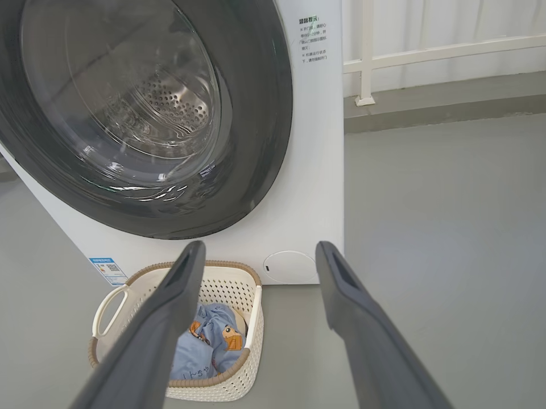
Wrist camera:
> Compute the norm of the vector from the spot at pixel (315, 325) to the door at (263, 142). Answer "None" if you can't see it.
378mm.
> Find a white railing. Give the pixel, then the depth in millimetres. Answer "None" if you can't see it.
(456, 53), 1038mm
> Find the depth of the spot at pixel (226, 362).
463mm.
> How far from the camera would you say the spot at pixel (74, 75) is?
393mm.
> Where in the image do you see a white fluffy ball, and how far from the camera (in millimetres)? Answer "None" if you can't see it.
None
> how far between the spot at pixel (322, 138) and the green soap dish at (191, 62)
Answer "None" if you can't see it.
None
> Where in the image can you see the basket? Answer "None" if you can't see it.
(234, 380)
